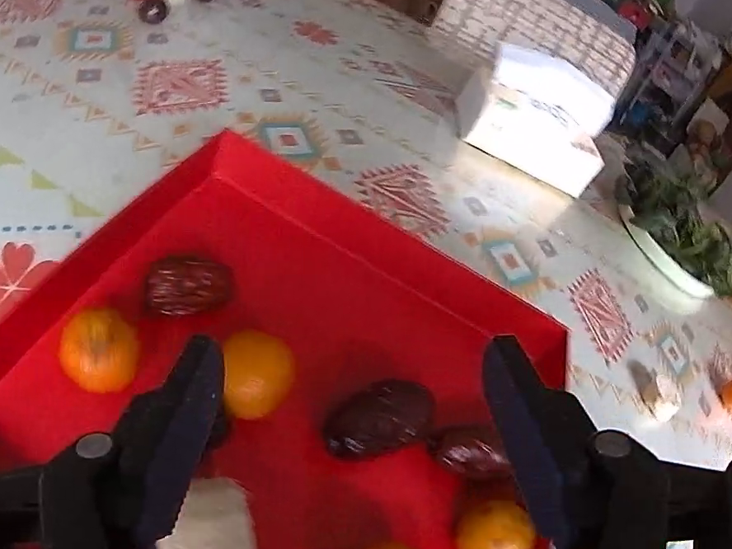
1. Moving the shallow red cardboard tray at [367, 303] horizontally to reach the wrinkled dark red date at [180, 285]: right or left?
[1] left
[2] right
1
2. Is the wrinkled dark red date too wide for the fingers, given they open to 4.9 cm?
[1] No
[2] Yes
1
